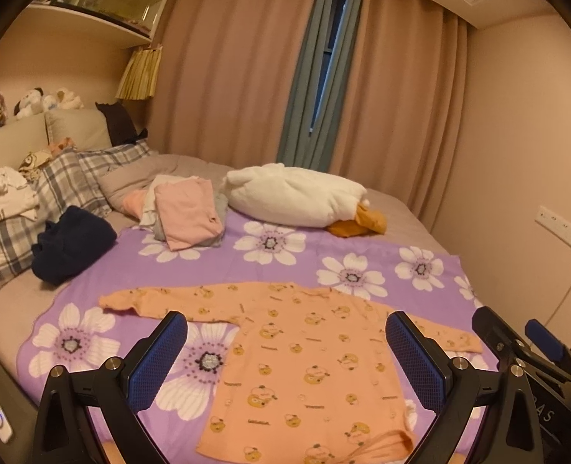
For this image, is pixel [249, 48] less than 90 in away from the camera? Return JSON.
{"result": true}
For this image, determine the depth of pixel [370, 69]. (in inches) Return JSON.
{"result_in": 48}
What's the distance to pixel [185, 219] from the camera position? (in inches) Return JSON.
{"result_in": 29}
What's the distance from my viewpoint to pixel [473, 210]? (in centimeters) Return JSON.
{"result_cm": 118}
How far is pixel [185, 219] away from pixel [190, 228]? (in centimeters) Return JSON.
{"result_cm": 4}
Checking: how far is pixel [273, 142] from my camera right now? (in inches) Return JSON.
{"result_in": 58}
